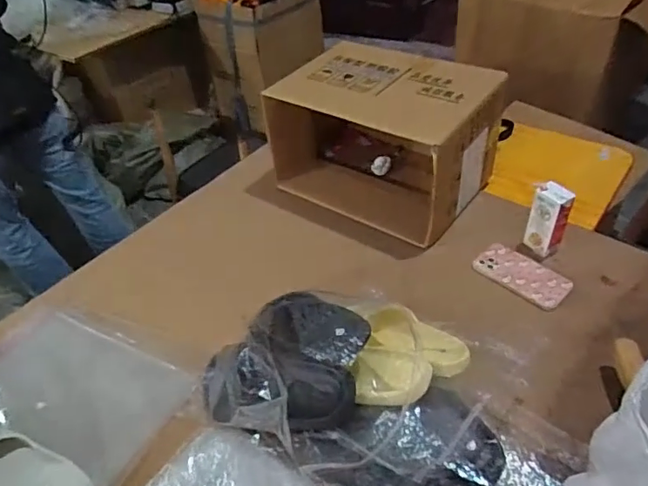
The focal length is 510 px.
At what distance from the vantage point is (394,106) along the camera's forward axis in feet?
2.91

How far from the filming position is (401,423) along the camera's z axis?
0.64 m

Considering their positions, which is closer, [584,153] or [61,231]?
[584,153]

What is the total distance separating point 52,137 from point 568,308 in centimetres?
132.3

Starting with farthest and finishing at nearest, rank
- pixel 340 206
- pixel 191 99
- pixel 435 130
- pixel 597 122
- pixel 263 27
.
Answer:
pixel 191 99 → pixel 263 27 → pixel 597 122 → pixel 340 206 → pixel 435 130

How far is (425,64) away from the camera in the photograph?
0.98 m

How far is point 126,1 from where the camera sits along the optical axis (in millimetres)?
2071

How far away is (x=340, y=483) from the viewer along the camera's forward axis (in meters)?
0.63

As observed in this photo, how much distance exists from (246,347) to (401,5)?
7.511ft

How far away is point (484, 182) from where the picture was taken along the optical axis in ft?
3.37

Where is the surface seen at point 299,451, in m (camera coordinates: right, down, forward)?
(-0.033, 0.276, 0.668)

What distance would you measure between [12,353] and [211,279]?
16.14 inches

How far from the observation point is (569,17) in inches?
63.23

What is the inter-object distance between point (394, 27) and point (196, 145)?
1197 mm

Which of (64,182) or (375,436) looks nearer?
(375,436)

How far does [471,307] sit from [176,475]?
0.57 m

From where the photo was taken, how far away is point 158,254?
1.11 m

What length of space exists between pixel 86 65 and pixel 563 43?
1.79 meters

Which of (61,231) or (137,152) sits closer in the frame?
(61,231)

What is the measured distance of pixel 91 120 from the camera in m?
2.01

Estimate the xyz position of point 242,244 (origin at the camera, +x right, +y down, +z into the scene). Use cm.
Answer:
(-18.6, 0.3, 115.4)

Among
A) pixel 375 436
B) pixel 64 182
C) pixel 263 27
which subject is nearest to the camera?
pixel 375 436

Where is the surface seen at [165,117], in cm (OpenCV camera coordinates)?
(-66.5, -52.7, 212.1)
